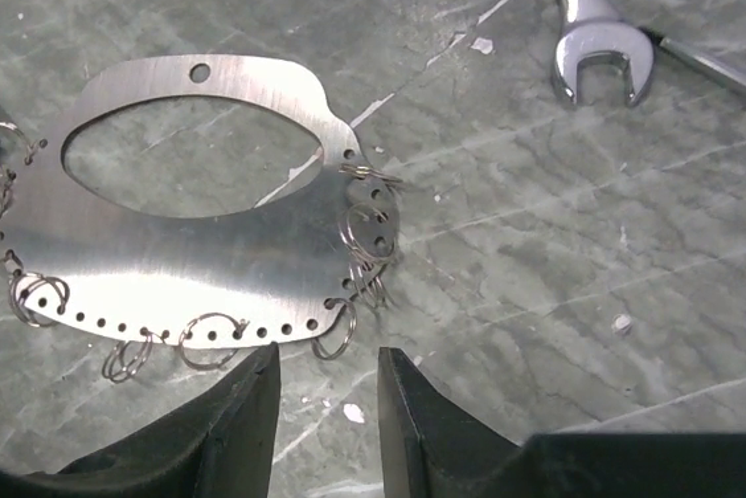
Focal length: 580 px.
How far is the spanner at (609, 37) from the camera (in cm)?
19.3
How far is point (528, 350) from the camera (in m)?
0.193
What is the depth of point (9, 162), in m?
0.249
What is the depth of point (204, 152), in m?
0.230
